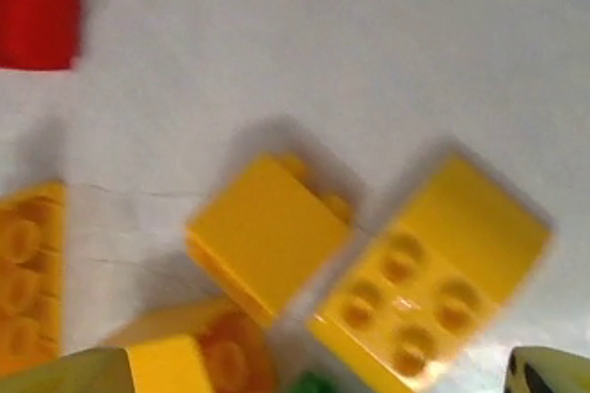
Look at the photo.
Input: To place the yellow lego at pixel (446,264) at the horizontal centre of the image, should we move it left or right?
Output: left
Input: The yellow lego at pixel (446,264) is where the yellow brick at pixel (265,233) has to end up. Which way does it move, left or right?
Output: right
